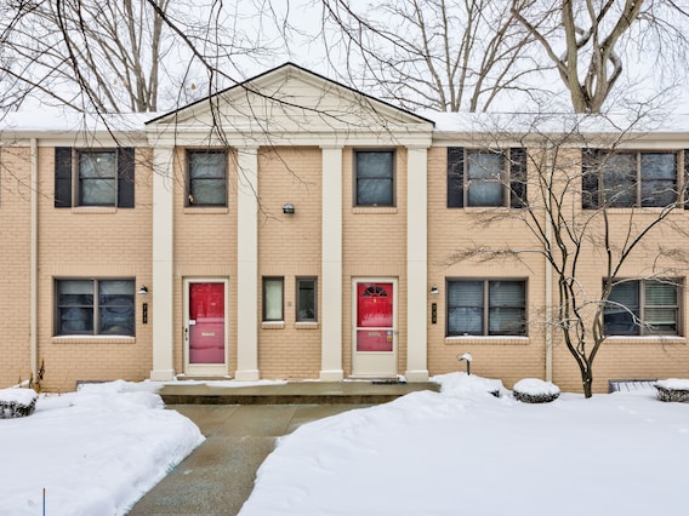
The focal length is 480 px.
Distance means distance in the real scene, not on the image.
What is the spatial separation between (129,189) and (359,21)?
838 cm

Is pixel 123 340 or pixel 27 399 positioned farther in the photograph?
pixel 123 340

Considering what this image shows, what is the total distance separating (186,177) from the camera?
11.0 metres

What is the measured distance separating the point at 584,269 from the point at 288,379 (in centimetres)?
705

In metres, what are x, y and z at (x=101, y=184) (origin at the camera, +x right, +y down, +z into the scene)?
(-5.54, -1.67, 11.16)

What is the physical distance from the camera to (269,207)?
10900 millimetres

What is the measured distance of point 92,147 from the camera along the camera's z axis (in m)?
10.9

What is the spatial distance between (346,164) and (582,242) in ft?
18.3

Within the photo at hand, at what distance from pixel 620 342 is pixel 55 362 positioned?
41.6ft

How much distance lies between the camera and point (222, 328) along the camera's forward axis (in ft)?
36.0

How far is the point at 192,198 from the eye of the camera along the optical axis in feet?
36.2

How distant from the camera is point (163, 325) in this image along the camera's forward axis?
1078cm

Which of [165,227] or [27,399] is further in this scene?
[165,227]

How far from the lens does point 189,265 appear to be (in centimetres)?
1089

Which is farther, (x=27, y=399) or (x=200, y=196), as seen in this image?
(x=200, y=196)

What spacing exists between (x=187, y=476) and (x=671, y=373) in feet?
33.9

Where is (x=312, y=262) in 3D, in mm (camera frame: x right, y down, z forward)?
(-719, 96, 10879)

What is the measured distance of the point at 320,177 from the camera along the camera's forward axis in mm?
10865

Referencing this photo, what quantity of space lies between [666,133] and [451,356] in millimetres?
6779

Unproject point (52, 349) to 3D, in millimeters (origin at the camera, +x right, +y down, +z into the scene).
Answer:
(-6539, 2055, 11018)

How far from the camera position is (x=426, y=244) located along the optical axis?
1069 centimetres
